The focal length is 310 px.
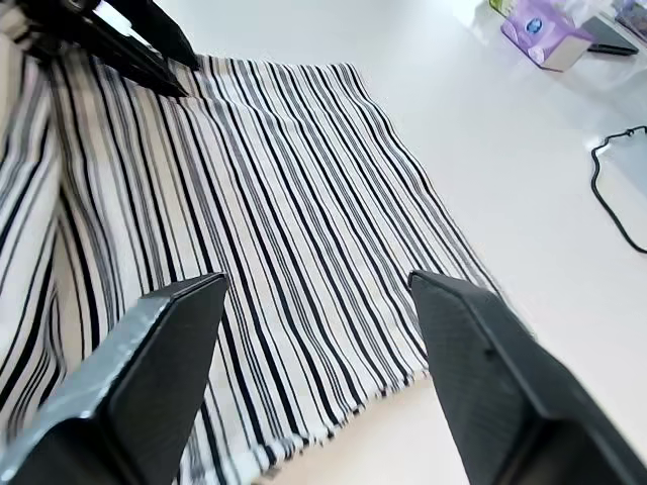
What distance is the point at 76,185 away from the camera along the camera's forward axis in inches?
7.32

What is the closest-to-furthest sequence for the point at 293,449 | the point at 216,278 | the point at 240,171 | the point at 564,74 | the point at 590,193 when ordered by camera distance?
the point at 216,278 < the point at 293,449 < the point at 240,171 < the point at 590,193 < the point at 564,74

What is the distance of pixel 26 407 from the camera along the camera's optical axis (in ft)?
0.417

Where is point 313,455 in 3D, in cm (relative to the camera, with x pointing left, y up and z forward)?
(0.4, -10.1, 16.1)

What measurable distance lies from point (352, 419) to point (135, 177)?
0.664 feet

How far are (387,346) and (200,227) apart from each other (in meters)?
0.143

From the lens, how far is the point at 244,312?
0.181m

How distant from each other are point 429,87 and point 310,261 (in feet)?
1.017

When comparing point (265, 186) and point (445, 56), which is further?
point (445, 56)

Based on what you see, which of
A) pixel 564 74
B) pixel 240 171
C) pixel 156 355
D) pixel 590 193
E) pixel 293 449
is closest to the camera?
pixel 156 355

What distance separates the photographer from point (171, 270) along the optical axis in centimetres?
18.0

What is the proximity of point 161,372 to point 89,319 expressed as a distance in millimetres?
124

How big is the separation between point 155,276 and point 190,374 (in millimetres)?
117

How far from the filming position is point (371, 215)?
0.250m

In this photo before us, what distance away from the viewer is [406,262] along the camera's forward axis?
0.238m

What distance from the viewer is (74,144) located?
0.198 meters

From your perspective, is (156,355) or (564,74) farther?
(564,74)

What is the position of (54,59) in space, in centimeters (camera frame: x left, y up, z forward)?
(19.5, 14.7, 21.9)

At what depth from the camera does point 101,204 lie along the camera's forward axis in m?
0.185

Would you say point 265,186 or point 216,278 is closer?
point 216,278

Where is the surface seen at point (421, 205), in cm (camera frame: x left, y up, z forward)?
(-8.9, 5.0, 27.3)

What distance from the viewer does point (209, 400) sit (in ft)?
0.509
